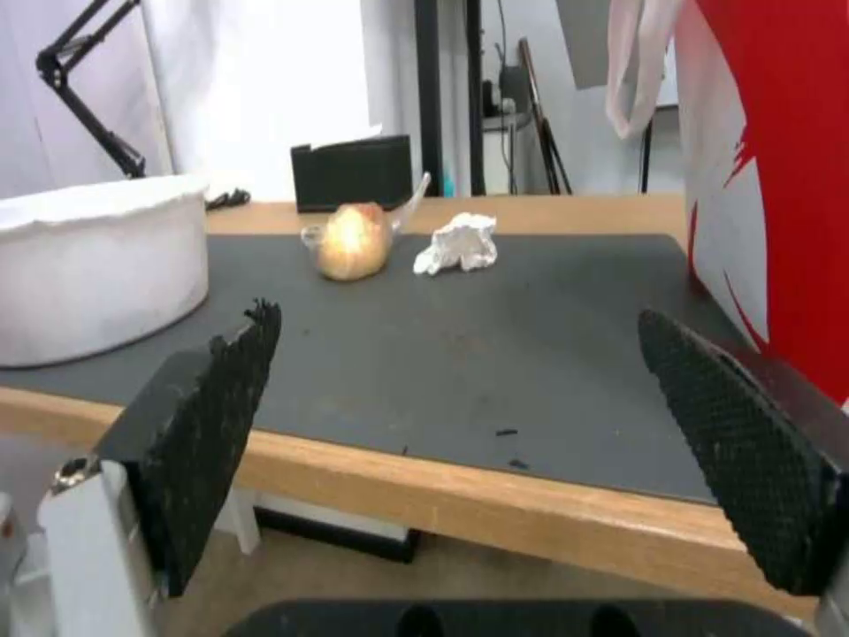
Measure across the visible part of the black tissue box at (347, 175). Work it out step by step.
Physical span ≈ 23.1 cm
Edge pixels: (295, 180), (410, 171)
Apparent span = √((410 − 295)² + (180 − 171)²) = 115 px
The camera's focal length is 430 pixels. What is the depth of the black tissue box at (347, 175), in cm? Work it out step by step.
Distance = focal length × physical span / apparent span = 430 × 23.1 / 115 = 86.4 cm
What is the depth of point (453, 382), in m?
0.298
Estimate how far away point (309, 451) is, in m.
0.253
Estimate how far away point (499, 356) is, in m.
0.322
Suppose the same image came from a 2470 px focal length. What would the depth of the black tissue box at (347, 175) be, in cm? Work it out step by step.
Distance = focal length × physical span / apparent span = 2470 × 23.1 / 115 = 496.1 cm
